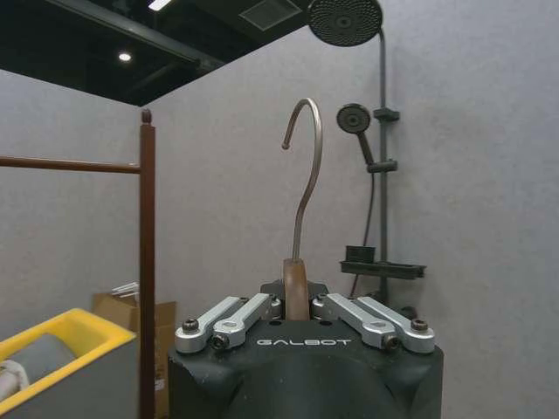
**How big is the depth gap between pixel [186, 251] and pixel [390, 37]?**
0.88 metres

**What's the distance to pixel [406, 199] from the camera position?**
1.13 metres

**Which is the more faraway one, pixel [341, 166] or pixel [244, 169]?**
Pixel [244, 169]

**How far is pixel [283, 164] from me, looking through this camera?**
1.55 metres

**Please tell me the depth of pixel [448, 271] as seen from the camera.**
1.01 metres

**Find the real distance, not the image one, between pixel [390, 37] and pixel [186, 251].**
1.72 metres

**Measure the straight-line distance from pixel [448, 271] to pixel [244, 169].**
1.12 metres

